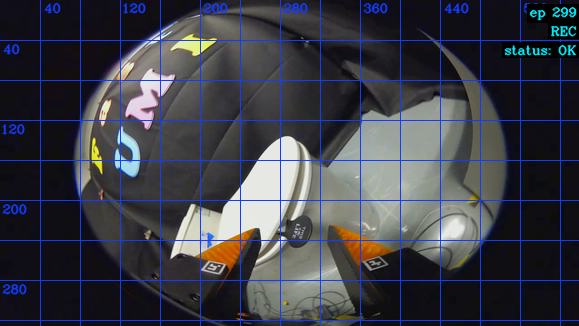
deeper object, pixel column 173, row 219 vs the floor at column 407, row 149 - pixel column 173, row 219
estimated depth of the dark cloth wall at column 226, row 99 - 0.57 m
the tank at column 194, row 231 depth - 0.34 m
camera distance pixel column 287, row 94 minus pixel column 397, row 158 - 0.16 m
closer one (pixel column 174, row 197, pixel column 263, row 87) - pixel column 263, row 87
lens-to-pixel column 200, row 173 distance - 0.68 m
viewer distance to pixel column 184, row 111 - 0.52 m
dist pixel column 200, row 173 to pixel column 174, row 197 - 0.29 m
